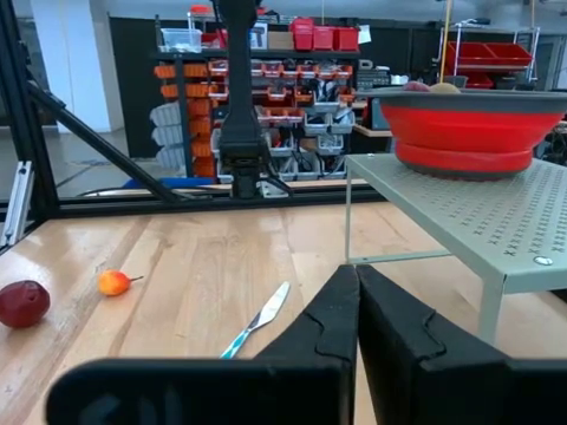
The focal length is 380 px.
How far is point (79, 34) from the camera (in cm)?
445.1
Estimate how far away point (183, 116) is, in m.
2.751
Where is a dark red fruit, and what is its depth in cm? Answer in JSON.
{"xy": [21, 300], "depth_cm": 38.0}
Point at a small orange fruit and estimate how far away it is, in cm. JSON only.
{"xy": [116, 281], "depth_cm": 45.0}
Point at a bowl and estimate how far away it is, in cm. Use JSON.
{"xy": [470, 133], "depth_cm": 33.7}
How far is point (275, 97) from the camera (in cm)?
240.4
